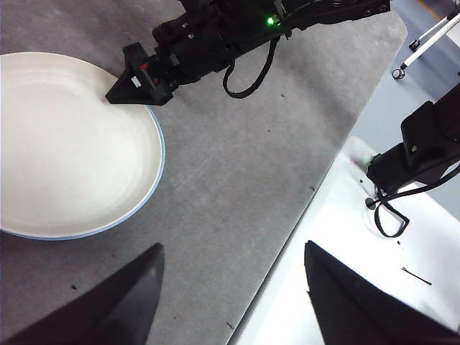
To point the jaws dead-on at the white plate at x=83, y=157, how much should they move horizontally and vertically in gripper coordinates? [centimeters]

15.7 centimetres left; 3.3 centimetres down

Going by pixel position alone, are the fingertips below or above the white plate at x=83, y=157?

Below

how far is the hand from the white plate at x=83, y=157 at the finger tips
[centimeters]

About 27.0 centimetres

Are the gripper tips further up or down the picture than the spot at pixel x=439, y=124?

Down

